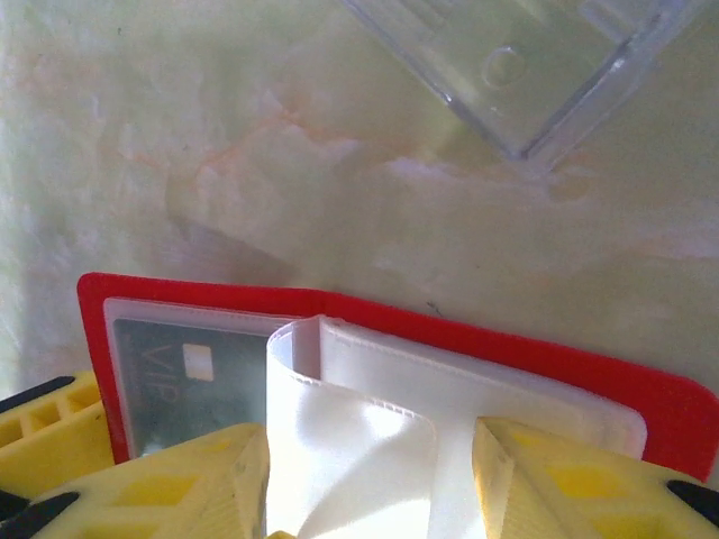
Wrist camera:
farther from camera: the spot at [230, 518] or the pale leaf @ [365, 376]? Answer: The pale leaf @ [365, 376]
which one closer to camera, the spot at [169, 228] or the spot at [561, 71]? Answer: The spot at [561, 71]
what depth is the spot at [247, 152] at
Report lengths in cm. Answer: Approx. 12.0 centimeters
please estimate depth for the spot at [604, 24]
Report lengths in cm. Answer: Approx. 7.2 centimeters
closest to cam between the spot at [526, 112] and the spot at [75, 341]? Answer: The spot at [526, 112]
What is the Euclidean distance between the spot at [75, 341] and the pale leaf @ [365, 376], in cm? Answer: Approx. 16.7 centimeters
